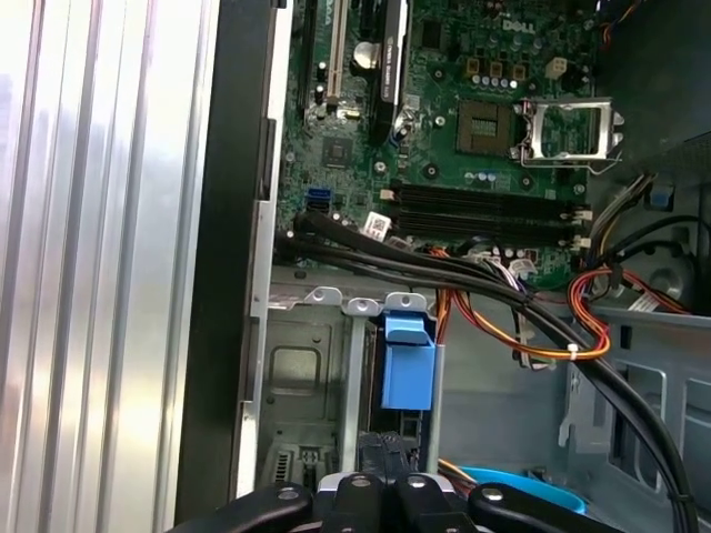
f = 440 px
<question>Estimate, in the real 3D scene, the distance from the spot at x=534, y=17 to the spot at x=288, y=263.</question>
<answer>Best guess: 27.3 centimetres.</answer>
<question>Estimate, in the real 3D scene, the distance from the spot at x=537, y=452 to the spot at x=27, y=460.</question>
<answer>Best guess: 38.9 centimetres.</answer>
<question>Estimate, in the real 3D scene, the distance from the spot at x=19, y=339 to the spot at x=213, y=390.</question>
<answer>Best guess: 25.1 centimetres.</answer>
